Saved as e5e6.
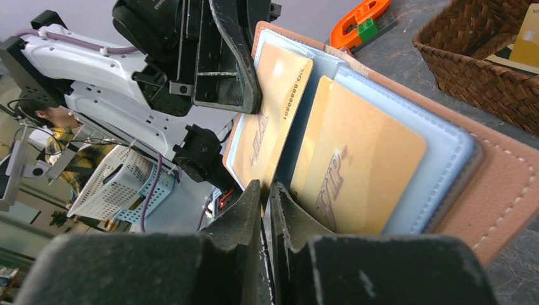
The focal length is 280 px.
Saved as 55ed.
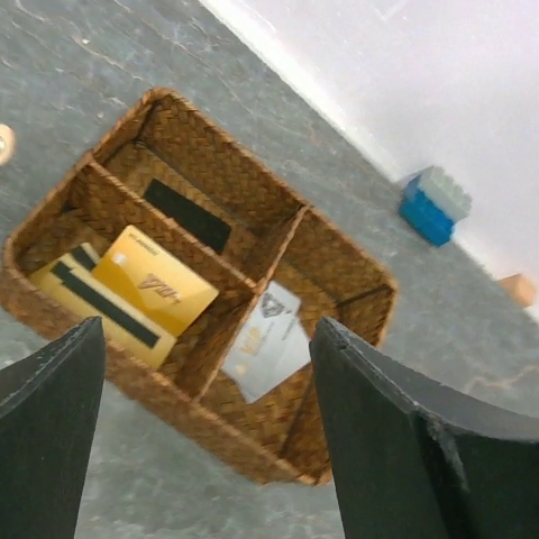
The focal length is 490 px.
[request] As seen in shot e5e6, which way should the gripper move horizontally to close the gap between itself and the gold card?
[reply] right
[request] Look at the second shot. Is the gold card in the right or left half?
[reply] left
